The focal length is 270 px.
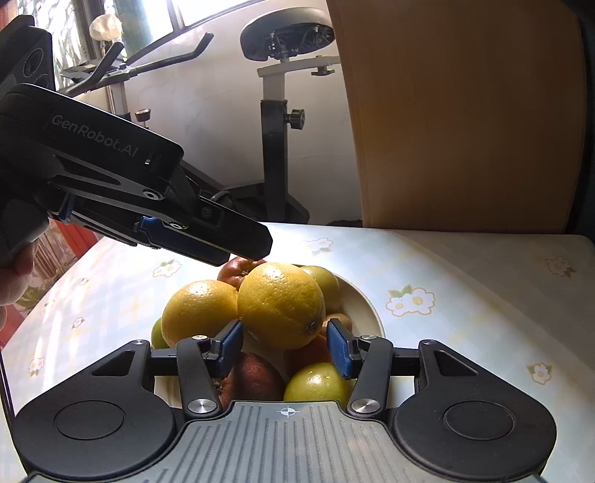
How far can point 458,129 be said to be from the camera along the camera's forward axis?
23.6cm

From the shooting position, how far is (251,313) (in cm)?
15.2

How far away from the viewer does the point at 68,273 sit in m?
0.440

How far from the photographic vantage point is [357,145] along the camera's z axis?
11.90 inches

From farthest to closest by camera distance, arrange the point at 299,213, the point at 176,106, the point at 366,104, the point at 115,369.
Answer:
1. the point at 176,106
2. the point at 299,213
3. the point at 366,104
4. the point at 115,369

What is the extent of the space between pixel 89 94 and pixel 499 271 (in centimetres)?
153.9

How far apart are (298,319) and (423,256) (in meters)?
0.186

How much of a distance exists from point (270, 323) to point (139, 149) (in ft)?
0.354

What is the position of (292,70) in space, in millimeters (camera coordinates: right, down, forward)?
(17, -427, 522)

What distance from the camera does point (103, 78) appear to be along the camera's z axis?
60.5 centimetres

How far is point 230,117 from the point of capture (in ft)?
3.072

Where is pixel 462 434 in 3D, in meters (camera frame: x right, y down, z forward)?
(0.038, 0.037, 0.041)

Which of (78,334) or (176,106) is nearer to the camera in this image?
(78,334)

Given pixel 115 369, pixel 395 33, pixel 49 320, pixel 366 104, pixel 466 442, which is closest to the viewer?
pixel 466 442

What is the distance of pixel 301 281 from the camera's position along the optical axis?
0.516 feet

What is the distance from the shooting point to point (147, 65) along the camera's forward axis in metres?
0.740

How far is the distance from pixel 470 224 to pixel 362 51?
245mm

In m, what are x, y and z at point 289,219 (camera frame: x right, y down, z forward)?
(0.013, -0.121, 0.825)

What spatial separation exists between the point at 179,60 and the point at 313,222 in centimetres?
82.8

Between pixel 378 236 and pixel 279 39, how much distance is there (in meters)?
0.446

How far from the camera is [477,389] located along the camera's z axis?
55 mm

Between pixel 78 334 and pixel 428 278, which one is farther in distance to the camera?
pixel 78 334

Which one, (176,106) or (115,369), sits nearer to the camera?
(115,369)
